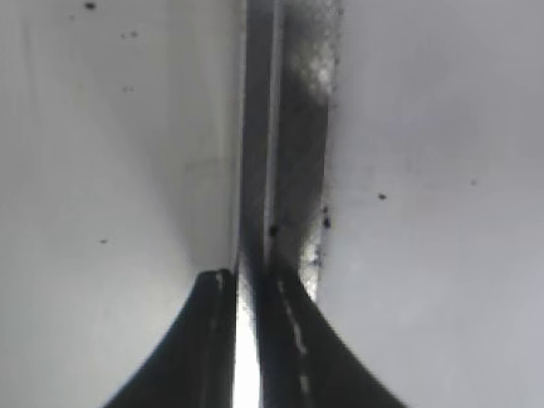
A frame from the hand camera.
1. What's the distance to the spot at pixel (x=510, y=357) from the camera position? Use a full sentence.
Seen from the camera, the spot at pixel (x=510, y=357) lies at a depth of 0.147 metres.
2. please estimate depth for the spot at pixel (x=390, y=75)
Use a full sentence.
The depth at the spot at pixel (x=390, y=75) is 0.118 metres.
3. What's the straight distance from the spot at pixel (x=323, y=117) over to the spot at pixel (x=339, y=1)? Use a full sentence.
Going straight from the spot at pixel (x=323, y=117) to the spot at pixel (x=339, y=1) covers 0.022 metres.
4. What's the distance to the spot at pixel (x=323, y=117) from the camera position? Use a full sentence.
The depth of the spot at pixel (x=323, y=117) is 0.120 metres.
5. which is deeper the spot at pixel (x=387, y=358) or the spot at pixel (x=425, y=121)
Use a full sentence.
Of the spot at pixel (x=387, y=358) and the spot at pixel (x=425, y=121), the one farther from the camera is the spot at pixel (x=387, y=358).
